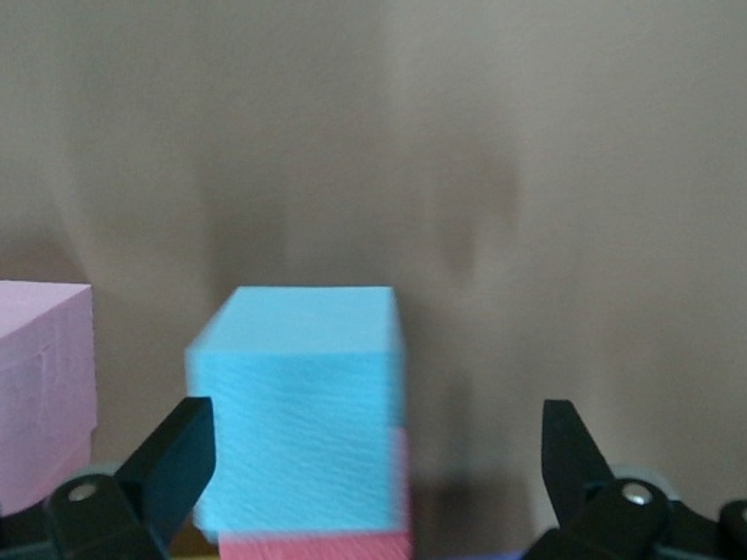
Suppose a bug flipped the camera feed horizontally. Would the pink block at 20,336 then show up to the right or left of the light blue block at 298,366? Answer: right
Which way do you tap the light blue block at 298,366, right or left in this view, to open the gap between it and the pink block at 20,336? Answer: right
